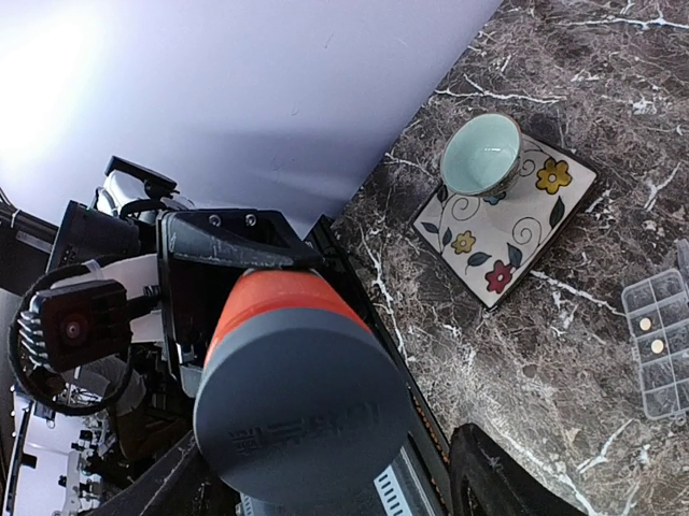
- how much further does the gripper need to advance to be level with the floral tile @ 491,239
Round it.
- 34 centimeters.
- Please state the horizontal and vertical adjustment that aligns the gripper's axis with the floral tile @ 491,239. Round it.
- 19 centimeters right, 8 centimeters down.
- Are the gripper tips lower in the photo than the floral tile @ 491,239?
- Yes.
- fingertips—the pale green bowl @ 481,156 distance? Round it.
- 44 centimeters.
